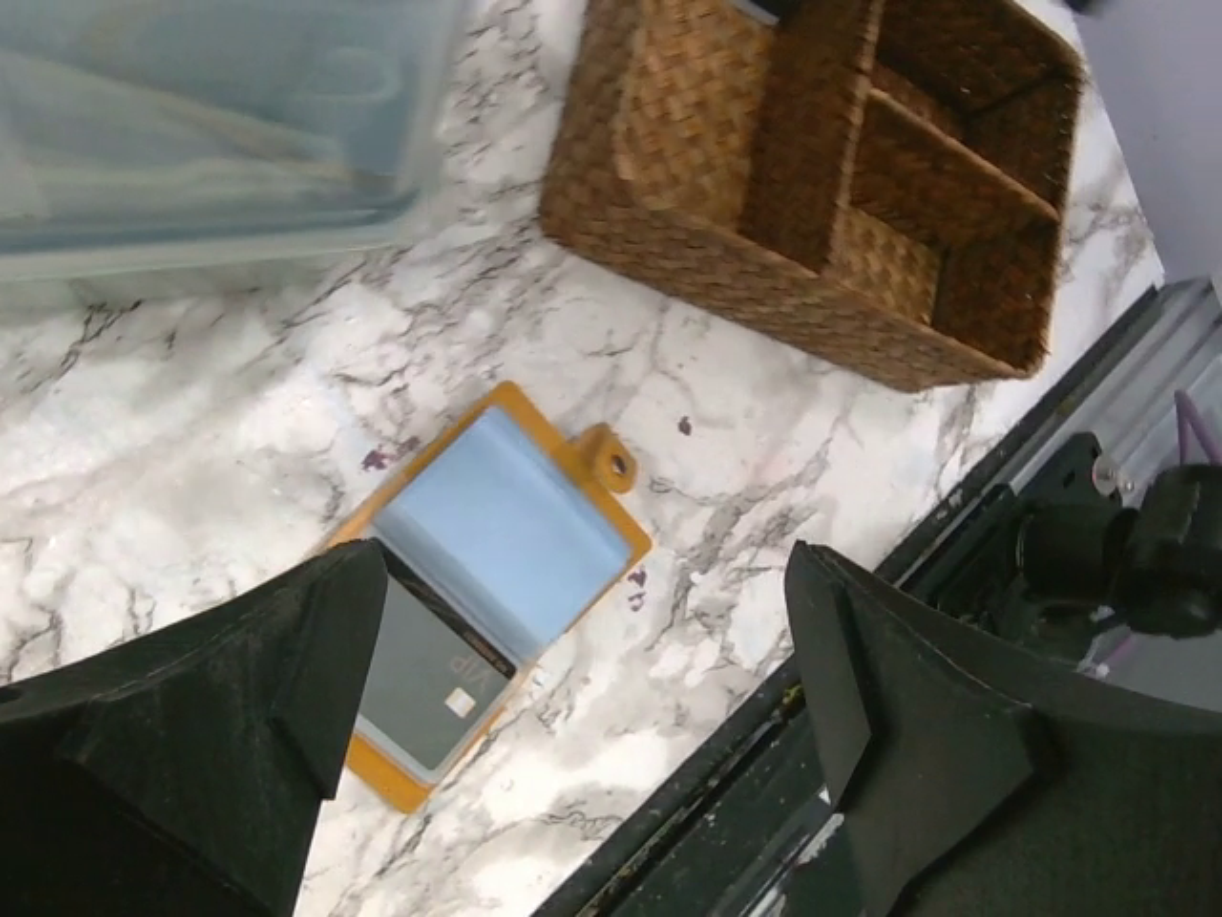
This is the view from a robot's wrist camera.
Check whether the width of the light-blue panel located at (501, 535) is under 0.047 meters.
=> No
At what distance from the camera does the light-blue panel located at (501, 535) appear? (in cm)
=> Around 31.3 centimeters
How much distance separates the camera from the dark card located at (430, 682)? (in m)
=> Around 0.306 meters
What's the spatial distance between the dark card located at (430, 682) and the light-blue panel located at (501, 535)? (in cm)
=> Around 6.6 centimeters
